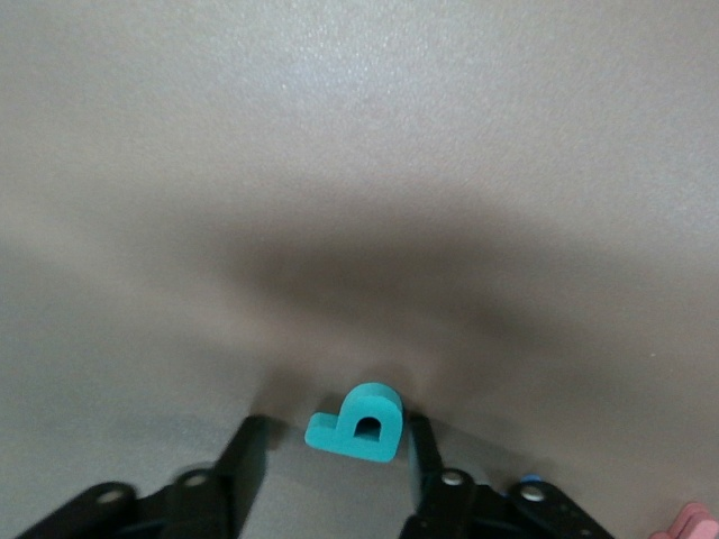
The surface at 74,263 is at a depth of 139 millimetres.
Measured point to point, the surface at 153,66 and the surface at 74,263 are 67 millimetres apart.
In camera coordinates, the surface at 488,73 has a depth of 122 millimetres.
